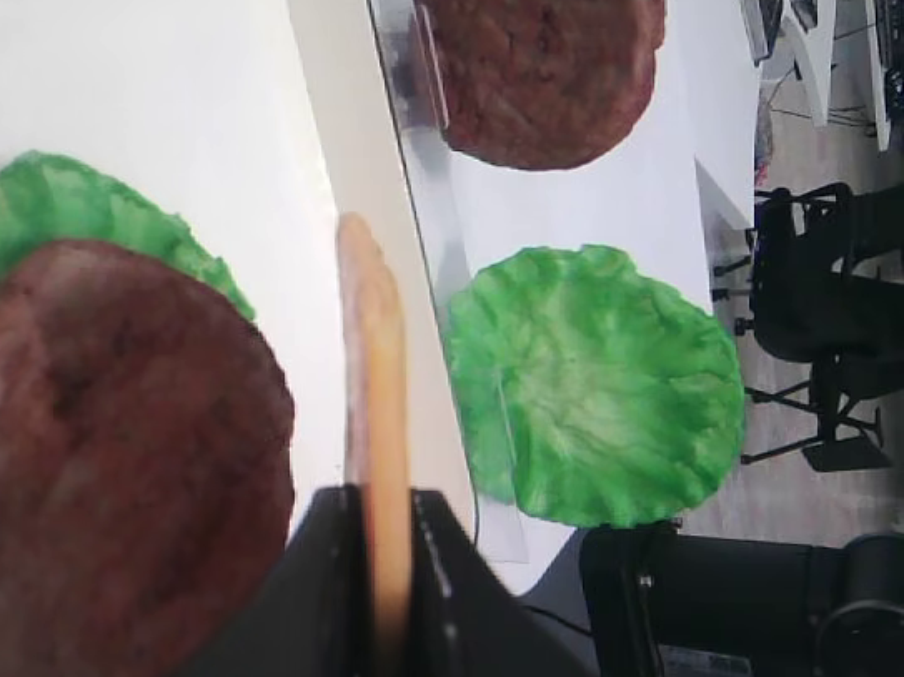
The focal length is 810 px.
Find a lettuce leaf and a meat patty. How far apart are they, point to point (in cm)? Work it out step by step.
Lettuce leaf: pixel (598, 386), depth ≈ 31.1 cm
Meat patty: pixel (84, 488), depth ≈ 14.2 cm
Offset across the image ≈ 13.6 cm
Depth offset = 31.1 − 14.2 = 16.9 cm
Distance = √(offset across the image² + depth offset²) = √(13.6² + 16.9²) = 21.7 cm
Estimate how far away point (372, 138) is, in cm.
26.2
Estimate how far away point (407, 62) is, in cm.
29.7
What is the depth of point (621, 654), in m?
0.475
